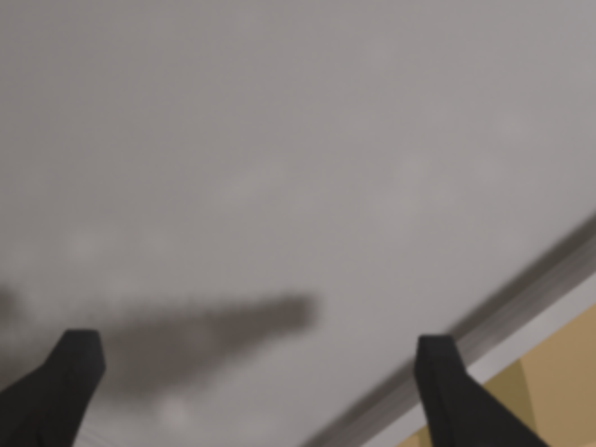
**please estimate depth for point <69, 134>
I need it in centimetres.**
The range from the camera to point <69, 134> is 13.1 centimetres.

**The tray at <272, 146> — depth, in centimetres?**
From where the picture was taken, the tray at <272, 146> is about 13.0 centimetres away.

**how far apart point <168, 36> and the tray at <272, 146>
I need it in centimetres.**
In the real scene, point <168, 36> and the tray at <272, 146> are separated by 3.5 centimetres, point to point.

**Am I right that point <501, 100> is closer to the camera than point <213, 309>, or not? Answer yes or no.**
yes

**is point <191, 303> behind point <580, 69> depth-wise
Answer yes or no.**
yes

